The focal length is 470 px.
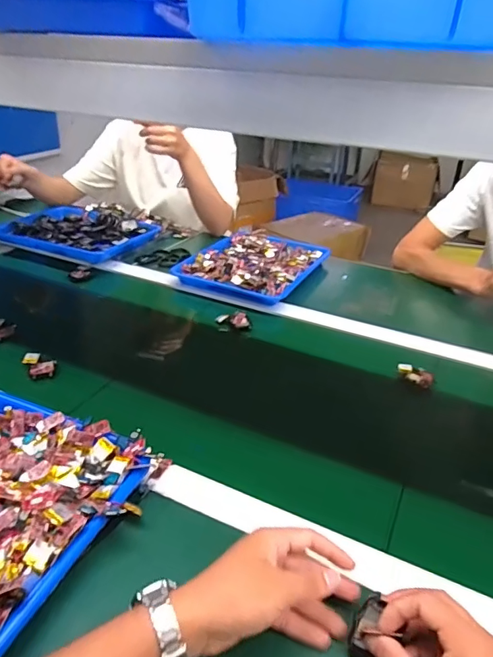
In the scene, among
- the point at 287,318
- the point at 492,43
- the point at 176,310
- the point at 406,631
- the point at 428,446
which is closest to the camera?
the point at 492,43

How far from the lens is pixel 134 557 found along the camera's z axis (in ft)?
1.443

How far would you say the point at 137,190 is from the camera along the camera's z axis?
129.5 cm

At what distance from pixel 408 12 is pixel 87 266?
81.2 centimetres

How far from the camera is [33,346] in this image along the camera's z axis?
1192 mm

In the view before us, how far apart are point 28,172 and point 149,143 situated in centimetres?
28.0

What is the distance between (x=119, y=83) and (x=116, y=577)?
0.418m

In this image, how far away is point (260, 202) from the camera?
256.3cm

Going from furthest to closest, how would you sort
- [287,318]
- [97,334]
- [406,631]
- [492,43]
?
[97,334]
[287,318]
[406,631]
[492,43]

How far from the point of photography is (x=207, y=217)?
1.122m

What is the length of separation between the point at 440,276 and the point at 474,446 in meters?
0.378

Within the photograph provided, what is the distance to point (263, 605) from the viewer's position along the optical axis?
328 mm

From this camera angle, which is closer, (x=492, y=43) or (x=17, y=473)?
(x=492, y=43)

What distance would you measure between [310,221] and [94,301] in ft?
5.117

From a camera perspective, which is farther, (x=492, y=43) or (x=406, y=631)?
(x=406, y=631)

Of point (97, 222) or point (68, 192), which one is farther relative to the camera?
point (68, 192)

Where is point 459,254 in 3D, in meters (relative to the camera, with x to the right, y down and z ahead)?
(0.975, -0.340, 2.175)

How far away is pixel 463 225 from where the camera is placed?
101.4 cm

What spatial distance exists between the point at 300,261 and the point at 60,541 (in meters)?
0.757

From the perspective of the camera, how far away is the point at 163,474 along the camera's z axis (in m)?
0.531

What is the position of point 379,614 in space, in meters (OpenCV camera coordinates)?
(0.103, 0.222, 0.367)

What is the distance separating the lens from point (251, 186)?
2.599 meters

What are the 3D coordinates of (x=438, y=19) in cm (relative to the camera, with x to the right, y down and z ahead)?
(10.3, -16.6, 25.4)
